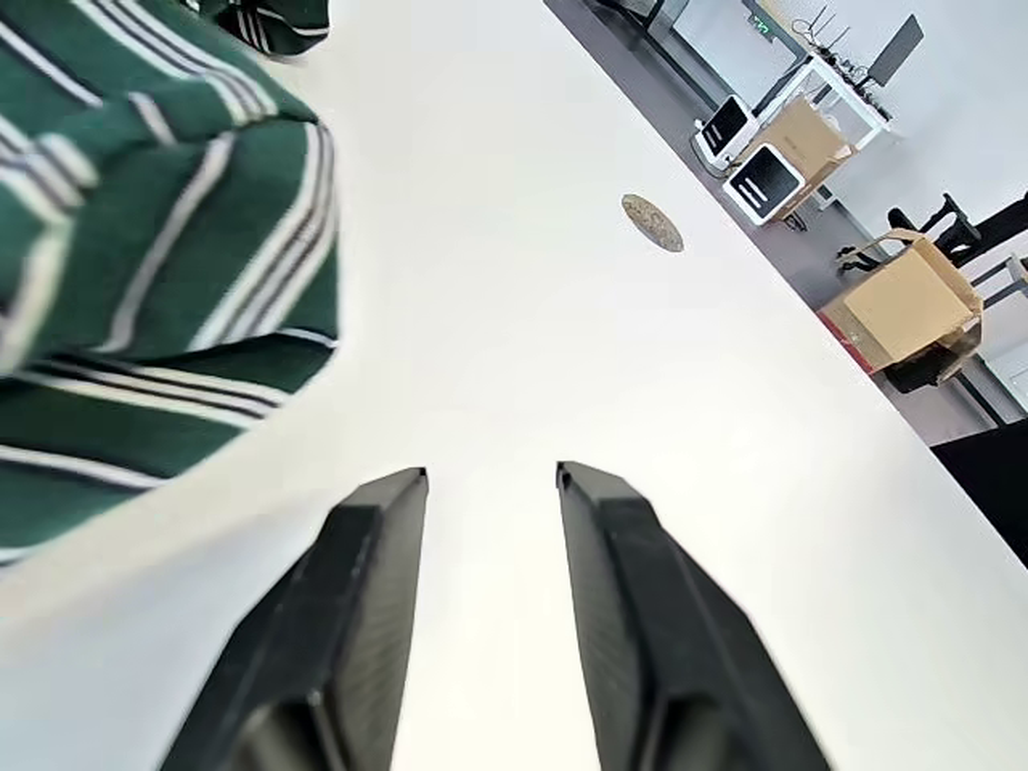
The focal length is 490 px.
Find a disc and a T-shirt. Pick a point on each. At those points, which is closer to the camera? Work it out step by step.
Disc: at (654, 220), depth ≈ 36.4 cm
T-shirt: at (143, 272), depth ≈ 8.9 cm
Compare the depths: 8.9 < 36.4
Closer to the camera: T-shirt
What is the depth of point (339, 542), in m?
0.070
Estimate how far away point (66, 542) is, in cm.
11.2
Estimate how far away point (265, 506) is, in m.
0.136
